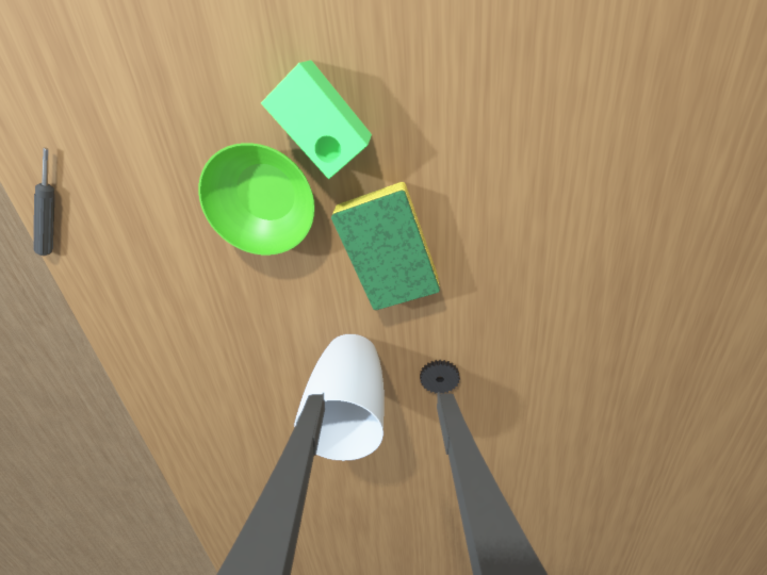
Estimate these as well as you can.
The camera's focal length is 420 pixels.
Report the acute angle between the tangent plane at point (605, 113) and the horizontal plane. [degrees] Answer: 0 degrees
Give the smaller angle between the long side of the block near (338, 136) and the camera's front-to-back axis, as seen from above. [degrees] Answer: 45 degrees
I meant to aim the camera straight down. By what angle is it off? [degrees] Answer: 31 degrees
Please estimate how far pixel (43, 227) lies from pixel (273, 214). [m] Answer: 0.22 meters
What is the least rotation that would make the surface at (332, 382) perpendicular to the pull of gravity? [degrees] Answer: 89 degrees
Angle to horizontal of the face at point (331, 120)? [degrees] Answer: 0 degrees
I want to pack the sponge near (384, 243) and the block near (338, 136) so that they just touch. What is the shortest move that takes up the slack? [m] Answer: 0.03 meters
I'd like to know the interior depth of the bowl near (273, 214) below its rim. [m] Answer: 0.03 meters
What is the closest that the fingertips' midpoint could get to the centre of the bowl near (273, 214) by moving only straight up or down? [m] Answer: 0.12 meters
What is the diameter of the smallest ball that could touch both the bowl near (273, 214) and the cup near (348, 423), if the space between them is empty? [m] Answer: 0.12 meters
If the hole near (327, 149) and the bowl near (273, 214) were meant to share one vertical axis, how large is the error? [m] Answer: 0.08 meters
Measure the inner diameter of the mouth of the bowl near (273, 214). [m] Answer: 0.09 meters
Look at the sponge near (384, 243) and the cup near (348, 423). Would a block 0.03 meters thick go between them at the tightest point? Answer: yes
